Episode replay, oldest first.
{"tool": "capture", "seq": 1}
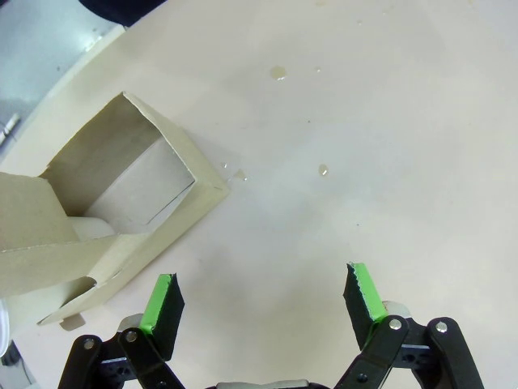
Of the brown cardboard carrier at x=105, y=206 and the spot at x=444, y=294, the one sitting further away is the brown cardboard carrier at x=105, y=206.
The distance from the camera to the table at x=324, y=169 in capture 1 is 237 millimetres.
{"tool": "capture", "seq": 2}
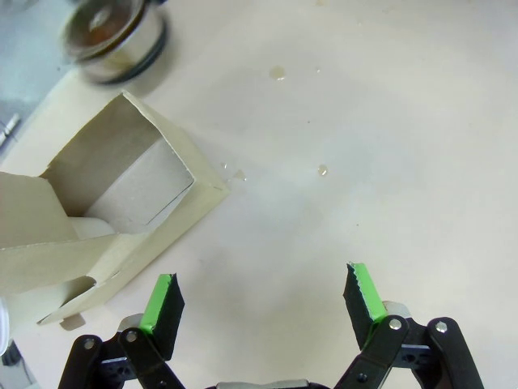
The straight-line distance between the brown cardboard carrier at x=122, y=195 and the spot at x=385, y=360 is 257 millimetres.
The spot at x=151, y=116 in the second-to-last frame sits 172 millimetres from the camera.
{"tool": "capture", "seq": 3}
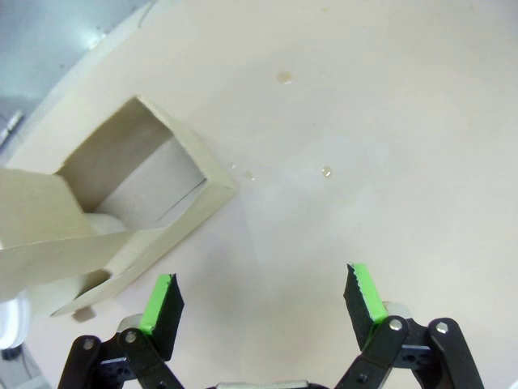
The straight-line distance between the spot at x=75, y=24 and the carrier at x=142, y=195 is 1778 millimetres.
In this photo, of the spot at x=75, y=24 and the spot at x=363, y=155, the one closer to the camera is the spot at x=363, y=155.
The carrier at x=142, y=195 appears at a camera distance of 271 millimetres.
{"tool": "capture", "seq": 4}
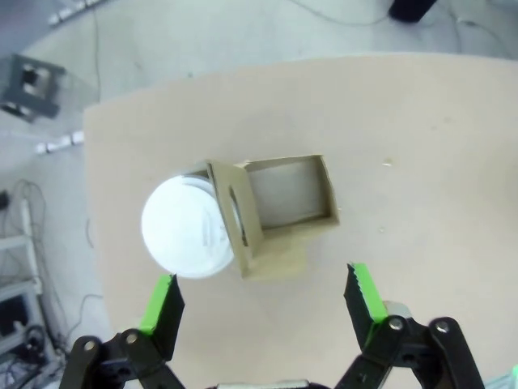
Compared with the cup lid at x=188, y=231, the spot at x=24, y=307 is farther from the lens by 1133 millimetres.
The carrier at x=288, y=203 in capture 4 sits 404 millimetres from the camera.
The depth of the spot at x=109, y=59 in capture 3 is 288 millimetres.
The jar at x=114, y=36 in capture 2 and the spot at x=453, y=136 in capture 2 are 310 millimetres apart.
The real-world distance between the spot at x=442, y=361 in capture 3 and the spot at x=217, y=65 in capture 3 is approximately 288 millimetres.
